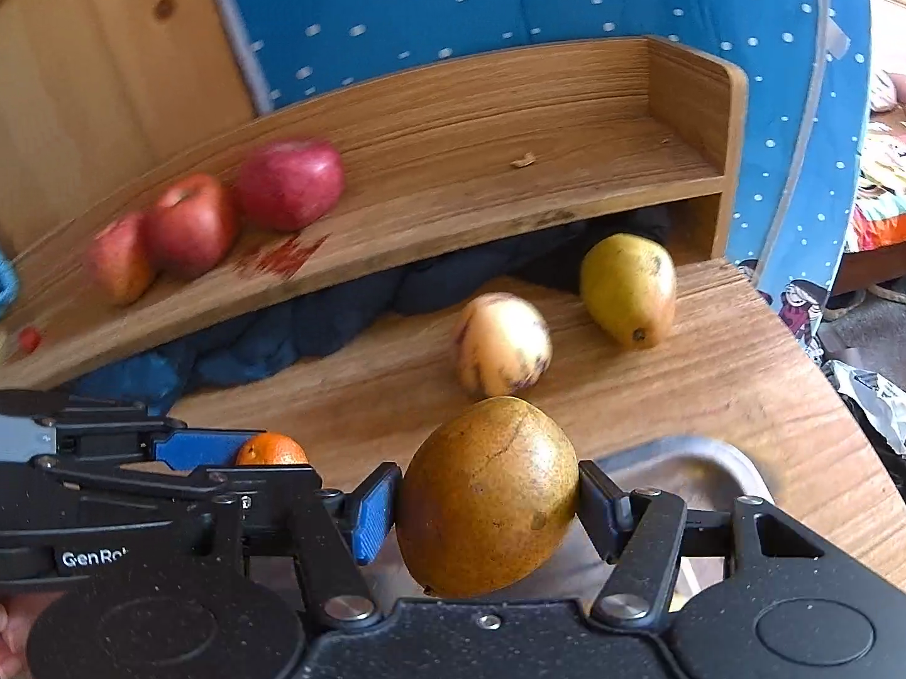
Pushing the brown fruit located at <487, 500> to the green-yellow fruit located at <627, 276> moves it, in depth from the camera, farther
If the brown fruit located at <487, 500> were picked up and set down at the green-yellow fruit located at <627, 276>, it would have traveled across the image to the right.
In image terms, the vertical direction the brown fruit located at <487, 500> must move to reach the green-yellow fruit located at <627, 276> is up.
